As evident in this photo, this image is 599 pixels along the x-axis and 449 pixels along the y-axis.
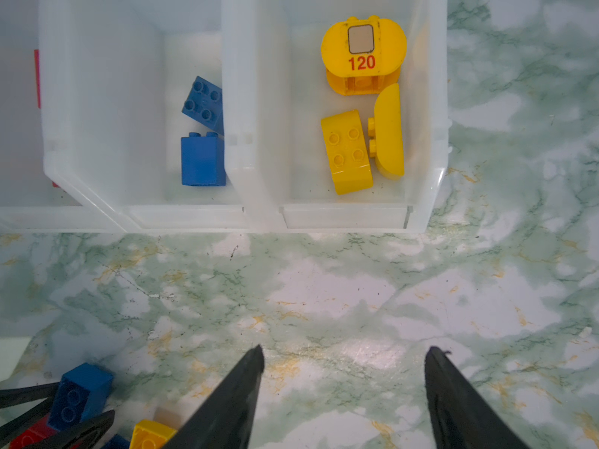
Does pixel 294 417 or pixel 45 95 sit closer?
pixel 45 95

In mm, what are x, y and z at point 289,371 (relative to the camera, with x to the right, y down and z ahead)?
(-7, 127, 240)

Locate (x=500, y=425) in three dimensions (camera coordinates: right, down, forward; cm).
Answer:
(4.9, 4.7, 5.6)

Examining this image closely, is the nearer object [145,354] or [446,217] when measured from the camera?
[446,217]

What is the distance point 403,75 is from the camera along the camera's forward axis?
0.177 metres

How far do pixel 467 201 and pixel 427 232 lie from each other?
41 millimetres

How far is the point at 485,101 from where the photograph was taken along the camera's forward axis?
0.613 ft

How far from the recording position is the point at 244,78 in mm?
156

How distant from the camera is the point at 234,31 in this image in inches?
6.14

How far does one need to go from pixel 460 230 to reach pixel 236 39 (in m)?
0.209

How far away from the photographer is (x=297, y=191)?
22.7 cm

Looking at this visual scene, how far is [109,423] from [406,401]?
26.8 cm

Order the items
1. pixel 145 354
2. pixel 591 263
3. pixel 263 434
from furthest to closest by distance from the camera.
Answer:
pixel 145 354
pixel 263 434
pixel 591 263

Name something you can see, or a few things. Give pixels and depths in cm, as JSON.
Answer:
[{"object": "containers", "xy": [343, 222], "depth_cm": 18.4}]

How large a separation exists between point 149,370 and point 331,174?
0.825ft

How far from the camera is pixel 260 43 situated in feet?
0.528

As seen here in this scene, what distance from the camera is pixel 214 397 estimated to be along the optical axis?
7.2 cm

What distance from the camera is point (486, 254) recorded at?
0.630 feet
